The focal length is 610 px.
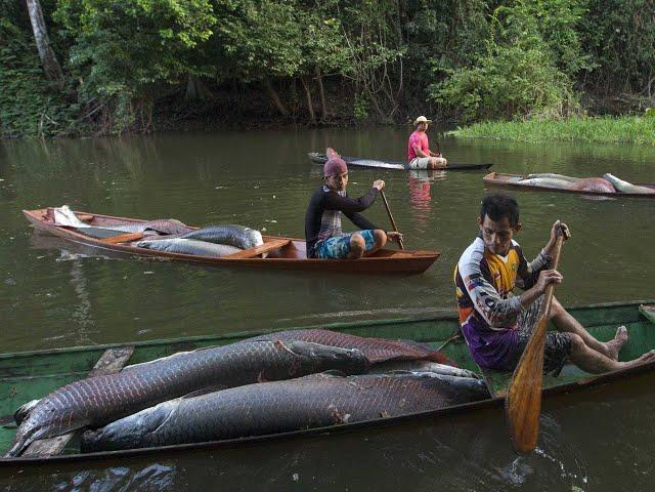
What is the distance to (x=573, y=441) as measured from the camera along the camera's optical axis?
3822mm

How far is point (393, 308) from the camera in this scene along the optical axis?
6.09m

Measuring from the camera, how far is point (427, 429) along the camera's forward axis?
389 centimetres

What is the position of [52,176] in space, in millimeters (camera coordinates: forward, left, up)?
(14719, 6683, 1680)

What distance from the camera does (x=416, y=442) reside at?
12.6 ft

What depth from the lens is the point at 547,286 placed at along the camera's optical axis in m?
3.55

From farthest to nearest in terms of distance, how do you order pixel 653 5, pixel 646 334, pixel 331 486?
pixel 653 5 → pixel 646 334 → pixel 331 486

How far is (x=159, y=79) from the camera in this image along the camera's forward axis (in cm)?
2358

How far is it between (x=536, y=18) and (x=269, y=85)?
35.2ft

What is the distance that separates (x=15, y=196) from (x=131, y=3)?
399 inches

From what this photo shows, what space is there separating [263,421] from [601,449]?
2.09 m

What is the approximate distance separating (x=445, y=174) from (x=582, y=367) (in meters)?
9.26

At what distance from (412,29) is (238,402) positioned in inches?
940

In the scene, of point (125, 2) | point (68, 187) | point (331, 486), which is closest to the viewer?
point (331, 486)

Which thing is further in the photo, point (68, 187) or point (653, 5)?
point (653, 5)

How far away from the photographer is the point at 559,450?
147 inches

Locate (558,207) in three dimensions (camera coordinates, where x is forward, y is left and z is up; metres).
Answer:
(9.68, -3.69, 0.61)

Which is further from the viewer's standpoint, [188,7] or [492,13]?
[492,13]

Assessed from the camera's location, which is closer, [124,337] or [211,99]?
[124,337]

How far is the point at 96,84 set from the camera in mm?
23312

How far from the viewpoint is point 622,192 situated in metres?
9.88

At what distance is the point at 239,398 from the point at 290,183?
953 centimetres

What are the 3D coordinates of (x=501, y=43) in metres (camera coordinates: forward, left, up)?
(23.48, -6.77, 7.84)
